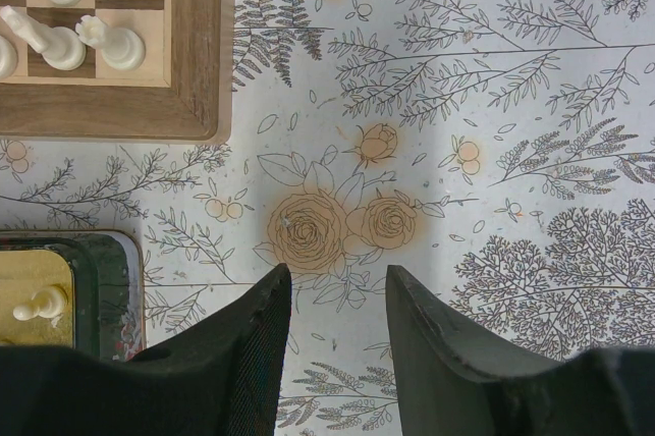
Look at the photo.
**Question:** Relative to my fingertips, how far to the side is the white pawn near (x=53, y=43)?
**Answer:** Left 4.6 inches

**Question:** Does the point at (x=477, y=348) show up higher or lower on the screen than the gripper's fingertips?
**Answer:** Lower

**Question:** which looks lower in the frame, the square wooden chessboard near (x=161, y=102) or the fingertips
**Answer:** The fingertips

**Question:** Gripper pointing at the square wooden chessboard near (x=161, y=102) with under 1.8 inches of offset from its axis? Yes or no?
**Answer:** No

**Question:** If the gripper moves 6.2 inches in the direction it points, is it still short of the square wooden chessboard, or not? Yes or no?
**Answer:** No

